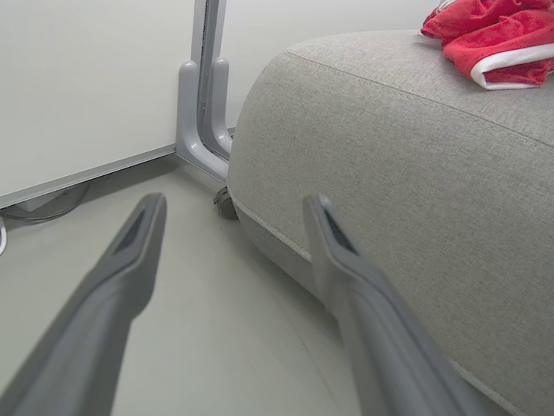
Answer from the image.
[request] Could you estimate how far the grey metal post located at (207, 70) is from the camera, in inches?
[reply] Looks like 26.3 in.
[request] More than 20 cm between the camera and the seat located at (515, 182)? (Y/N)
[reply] Y
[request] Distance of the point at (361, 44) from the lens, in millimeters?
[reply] 404 mm or so.
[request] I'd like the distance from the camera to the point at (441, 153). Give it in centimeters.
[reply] About 31.3 cm from the camera.
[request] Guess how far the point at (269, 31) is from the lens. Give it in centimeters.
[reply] Roughly 73.5 cm from the viewpoint.
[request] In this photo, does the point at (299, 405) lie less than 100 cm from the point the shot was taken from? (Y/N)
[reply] Y
